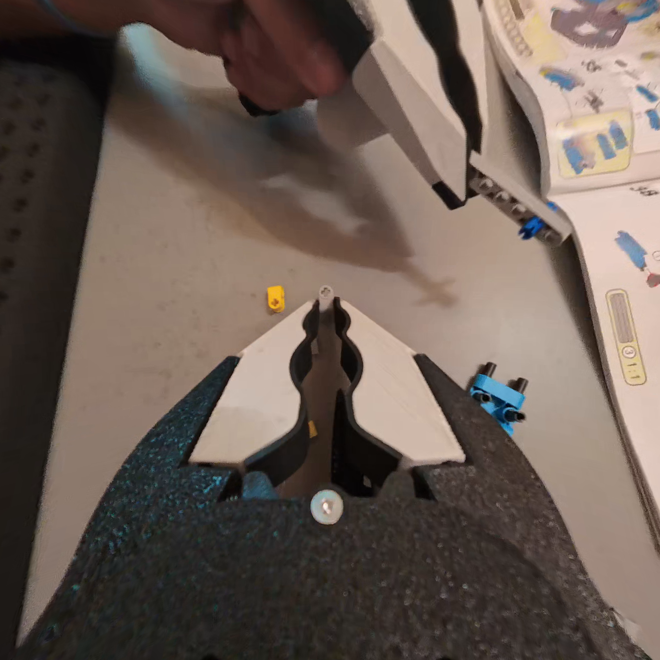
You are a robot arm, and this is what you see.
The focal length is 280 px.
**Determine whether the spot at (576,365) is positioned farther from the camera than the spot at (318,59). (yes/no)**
Yes.

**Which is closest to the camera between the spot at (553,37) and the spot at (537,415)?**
The spot at (537,415).

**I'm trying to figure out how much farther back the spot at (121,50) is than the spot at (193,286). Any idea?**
5.5 centimeters.

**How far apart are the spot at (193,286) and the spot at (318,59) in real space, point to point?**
13.2 centimeters.

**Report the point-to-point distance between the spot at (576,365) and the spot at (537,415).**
3.4 centimeters.

